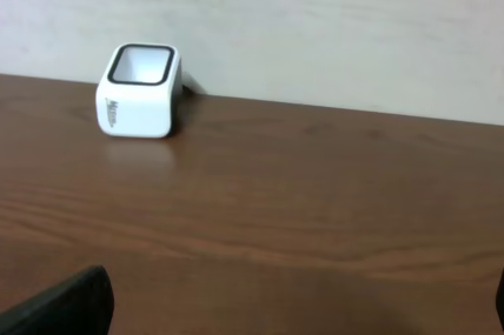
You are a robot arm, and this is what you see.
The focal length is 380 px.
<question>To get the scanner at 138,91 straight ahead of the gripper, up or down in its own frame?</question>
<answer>down</answer>
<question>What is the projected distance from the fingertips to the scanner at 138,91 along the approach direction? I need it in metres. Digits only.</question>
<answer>0.369</answer>
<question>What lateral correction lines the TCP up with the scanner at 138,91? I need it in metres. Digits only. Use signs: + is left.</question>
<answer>+0.192</answer>
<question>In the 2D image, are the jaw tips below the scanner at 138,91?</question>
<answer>yes</answer>
